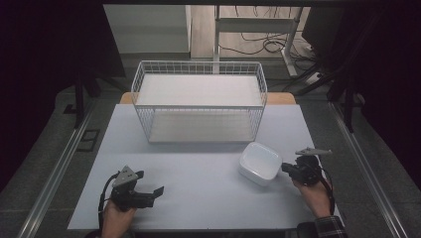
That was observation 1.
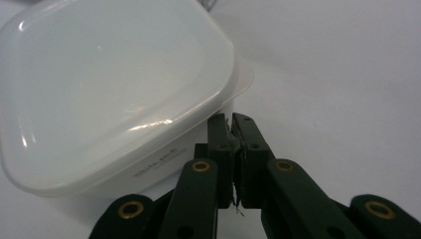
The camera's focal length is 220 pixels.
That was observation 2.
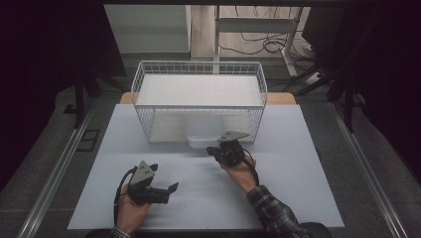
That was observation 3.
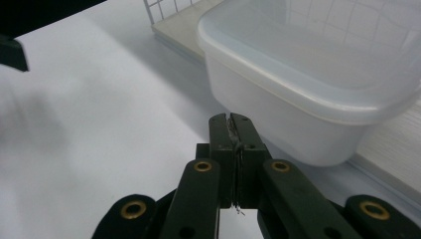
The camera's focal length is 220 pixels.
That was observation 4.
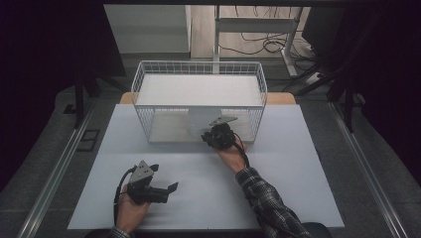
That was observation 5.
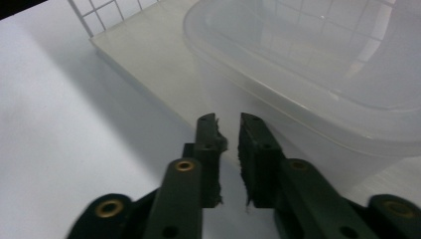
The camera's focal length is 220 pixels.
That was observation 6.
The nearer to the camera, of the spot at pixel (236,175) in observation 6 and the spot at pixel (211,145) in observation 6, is the spot at pixel (211,145) in observation 6.
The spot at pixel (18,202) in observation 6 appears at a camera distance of 15 cm.
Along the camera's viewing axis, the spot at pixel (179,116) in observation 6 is 16 cm out.
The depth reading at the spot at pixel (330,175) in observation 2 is 13 cm.
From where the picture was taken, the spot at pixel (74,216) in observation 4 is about 16 cm away.
